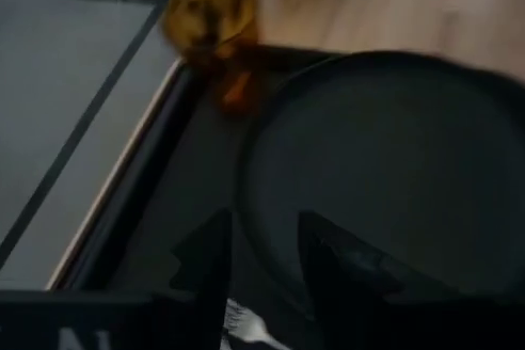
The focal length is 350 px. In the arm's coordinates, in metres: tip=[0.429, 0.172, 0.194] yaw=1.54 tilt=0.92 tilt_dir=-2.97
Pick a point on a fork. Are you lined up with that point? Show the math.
Fork: at (244, 324)
Where the gripper would land if lowered straight down: (316, 317)
Error right in the picture ~ -0.059 m
Error up in the picture ~ -0.003 m
Picture right, in the arm's axes = (cos(yaw), sin(yaw)) = (cos(1.54), sin(1.54)) = (0.031, 1.000)
Picture up, in the arm's axes = (-sin(yaw), cos(yaw)) = (-1.000, 0.031)
Move = error right * picture right + error up * picture up = -0.059 * (0.031, 1.000) + (-0.003) * (-1.000, 0.031) = (0.001, -0.059) m
New position = tip + move = (0.429, 0.172) + (0.001, -0.059) = (0.430, 0.113) m
Length of the move = sqrt(0.001**2 + (-0.059)**2) = 0.059 m
Lined up (within 0.02 m)? 0.059 >= 0.02, so no
